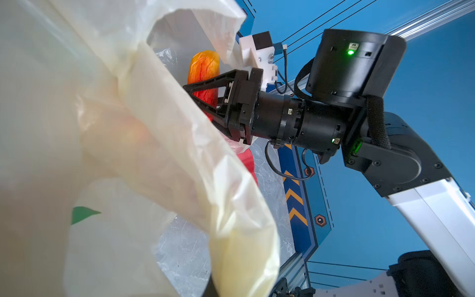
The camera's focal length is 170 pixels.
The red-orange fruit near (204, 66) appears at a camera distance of 23.1 centimetres.
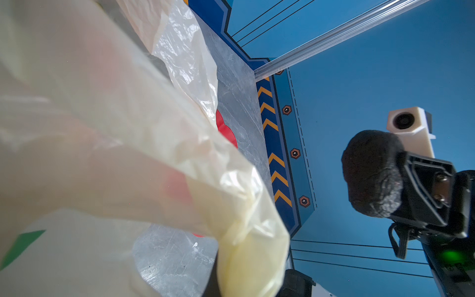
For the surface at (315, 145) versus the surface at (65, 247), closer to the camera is the surface at (65, 247).
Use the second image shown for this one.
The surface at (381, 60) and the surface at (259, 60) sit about 47.0 centimetres from each other.
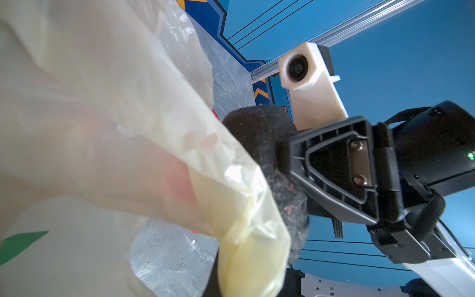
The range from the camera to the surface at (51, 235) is 18.8 centimetres.
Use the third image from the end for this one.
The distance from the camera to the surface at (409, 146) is 16.3 centimetres.
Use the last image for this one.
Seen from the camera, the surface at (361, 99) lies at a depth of 63.9 centimetres.
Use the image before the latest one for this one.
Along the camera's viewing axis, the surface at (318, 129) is 71.0 centimetres out.
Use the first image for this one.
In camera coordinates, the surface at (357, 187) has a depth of 65.4 centimetres.
